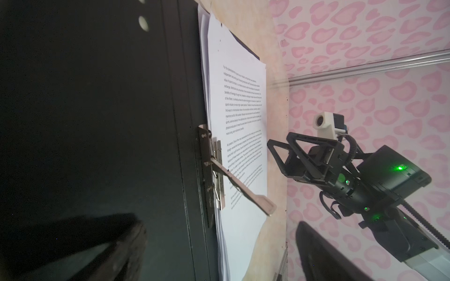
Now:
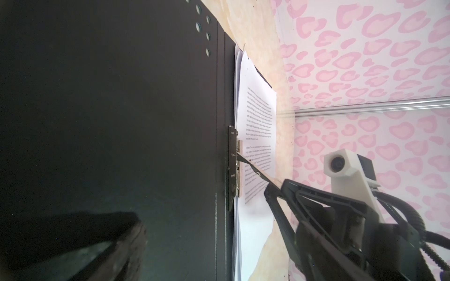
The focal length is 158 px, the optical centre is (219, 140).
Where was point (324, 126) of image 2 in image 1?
[321, 93]
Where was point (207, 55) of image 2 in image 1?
[144, 28]
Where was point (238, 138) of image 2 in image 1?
[214, 138]
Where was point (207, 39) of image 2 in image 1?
[141, 3]
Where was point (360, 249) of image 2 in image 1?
moved
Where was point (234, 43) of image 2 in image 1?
[195, 3]
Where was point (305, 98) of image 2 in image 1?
[300, 64]
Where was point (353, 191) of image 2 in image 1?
moved
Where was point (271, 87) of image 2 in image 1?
[258, 58]
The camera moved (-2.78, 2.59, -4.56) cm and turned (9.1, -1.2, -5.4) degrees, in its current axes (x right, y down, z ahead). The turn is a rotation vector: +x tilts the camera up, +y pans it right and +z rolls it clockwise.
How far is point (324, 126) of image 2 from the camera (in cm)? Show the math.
Same point in image 1: (321, 93)
Lens distortion: small
With the camera's turn undone = (321, 93) rotated by (-9.1, 1.2, 5.4) degrees = (325, 128)
Disparity in y = 128 - 126 = 2 px, too small to triangulate
Depth ≈ 80.0 cm
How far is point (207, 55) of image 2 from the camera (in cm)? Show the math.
Same point in image 1: (144, 28)
Lens distortion: small, but non-square pixels can throw off triangulation
Depth ≈ 15.6 cm
